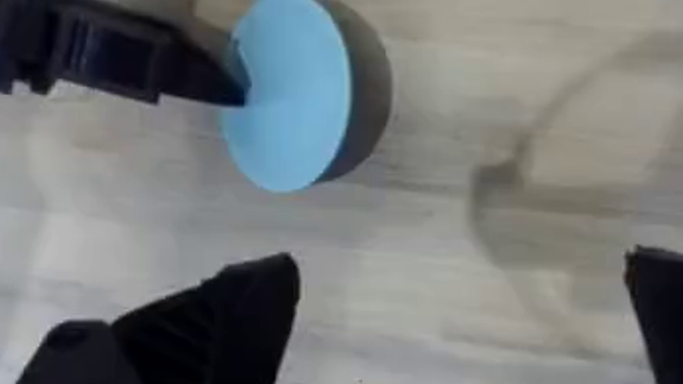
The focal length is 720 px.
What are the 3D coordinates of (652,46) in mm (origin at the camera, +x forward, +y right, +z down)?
(385, 173, -82)

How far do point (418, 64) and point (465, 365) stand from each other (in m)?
0.187

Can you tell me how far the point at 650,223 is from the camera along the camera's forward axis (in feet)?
1.292

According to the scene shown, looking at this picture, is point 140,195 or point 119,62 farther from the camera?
point 140,195

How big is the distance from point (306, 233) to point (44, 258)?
18.9cm

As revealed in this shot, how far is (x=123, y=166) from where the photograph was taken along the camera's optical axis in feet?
1.633

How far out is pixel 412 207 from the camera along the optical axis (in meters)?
0.438

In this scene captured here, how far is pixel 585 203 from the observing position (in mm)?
405

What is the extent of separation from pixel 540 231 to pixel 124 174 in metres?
0.271

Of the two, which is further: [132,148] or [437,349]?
[132,148]

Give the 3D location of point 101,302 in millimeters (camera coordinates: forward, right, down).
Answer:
(515, -159, 75)

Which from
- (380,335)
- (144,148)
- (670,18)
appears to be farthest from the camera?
(144,148)

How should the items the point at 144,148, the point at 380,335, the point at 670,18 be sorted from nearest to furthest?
the point at 670,18, the point at 380,335, the point at 144,148

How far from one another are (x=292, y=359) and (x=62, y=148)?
0.675 ft

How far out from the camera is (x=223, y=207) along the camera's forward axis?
0.478 metres

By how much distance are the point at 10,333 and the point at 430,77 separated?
34.6cm

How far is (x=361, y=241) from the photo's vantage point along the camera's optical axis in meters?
0.451

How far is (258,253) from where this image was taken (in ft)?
1.554

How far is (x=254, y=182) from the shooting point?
1.455 ft

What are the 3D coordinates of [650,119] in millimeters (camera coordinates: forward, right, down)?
(389, 174, -42)

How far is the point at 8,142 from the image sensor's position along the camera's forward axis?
20.57 inches

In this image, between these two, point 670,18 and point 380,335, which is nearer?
point 670,18

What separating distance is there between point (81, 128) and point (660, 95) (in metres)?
0.365
